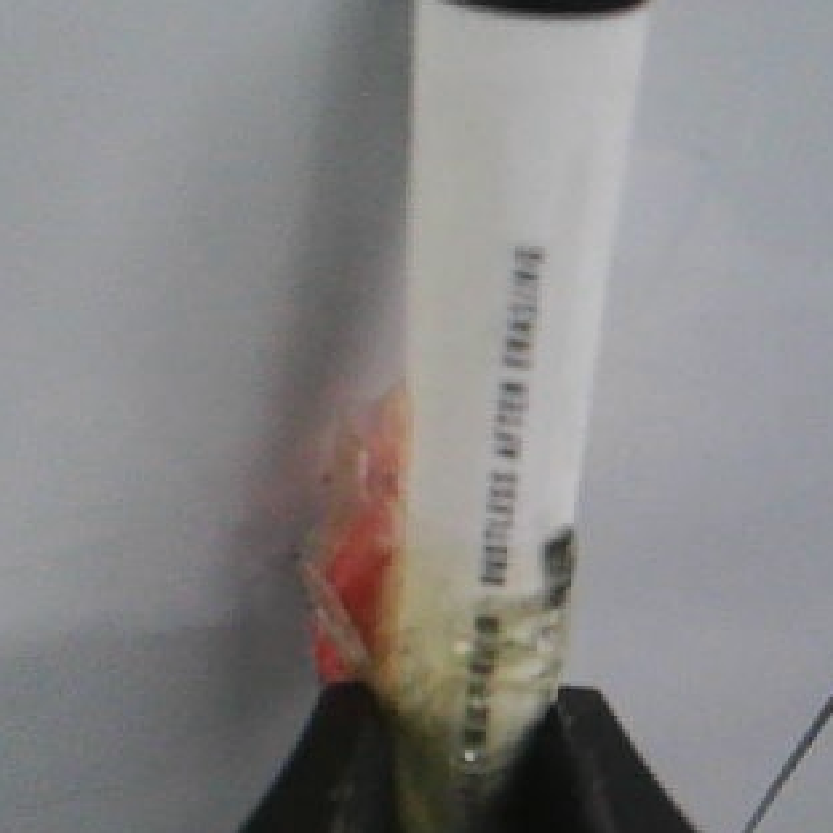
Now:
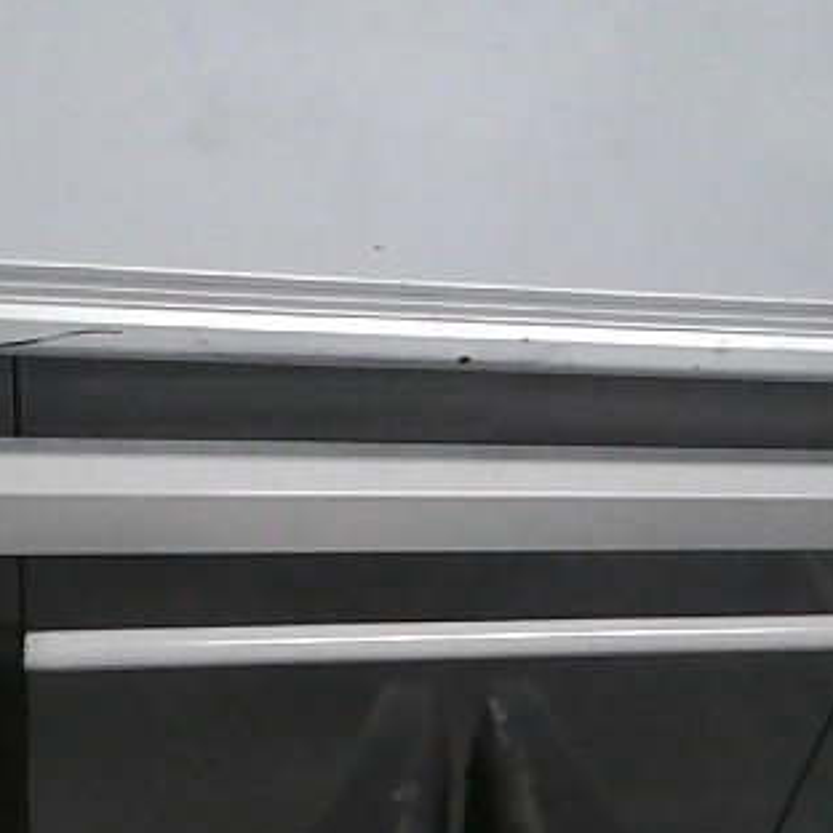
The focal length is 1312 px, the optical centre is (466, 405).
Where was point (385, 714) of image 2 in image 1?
on the gripper
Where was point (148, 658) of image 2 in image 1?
out of view
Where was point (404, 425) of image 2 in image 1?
out of view
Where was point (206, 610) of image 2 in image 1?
out of view
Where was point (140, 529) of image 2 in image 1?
out of view
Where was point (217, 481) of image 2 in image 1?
out of view
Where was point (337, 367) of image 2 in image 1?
out of view
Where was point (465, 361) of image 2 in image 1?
out of view
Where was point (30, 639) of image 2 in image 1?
out of view
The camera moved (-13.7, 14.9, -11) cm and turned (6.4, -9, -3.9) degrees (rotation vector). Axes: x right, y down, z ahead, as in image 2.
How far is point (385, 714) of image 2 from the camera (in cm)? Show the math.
Match in image 1: it moves with the camera, so can't triangulate
Depth: about 10.4 cm
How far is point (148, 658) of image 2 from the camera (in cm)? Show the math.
Match in image 1: out of view, so can't triangulate
Depth: about 33.4 cm
